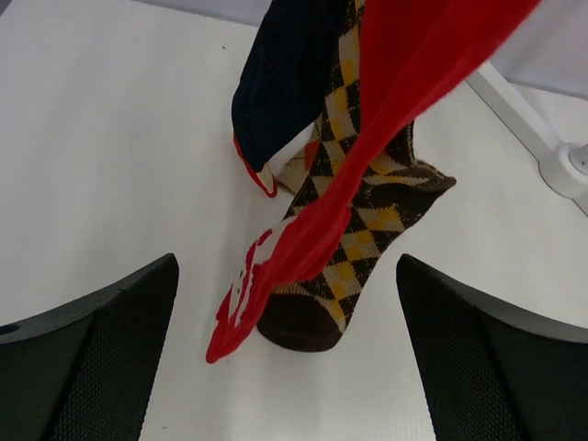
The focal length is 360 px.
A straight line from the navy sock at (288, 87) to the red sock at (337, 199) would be 0.120 m long.
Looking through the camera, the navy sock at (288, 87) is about 0.206 m away.
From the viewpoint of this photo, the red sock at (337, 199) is 0.110 m away.
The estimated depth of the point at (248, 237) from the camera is 0.291 m.
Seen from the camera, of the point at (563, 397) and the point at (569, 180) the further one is the point at (569, 180).
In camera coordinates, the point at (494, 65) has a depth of 0.478 m.
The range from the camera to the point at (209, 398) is 0.231 m.
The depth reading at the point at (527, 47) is 0.454 m.
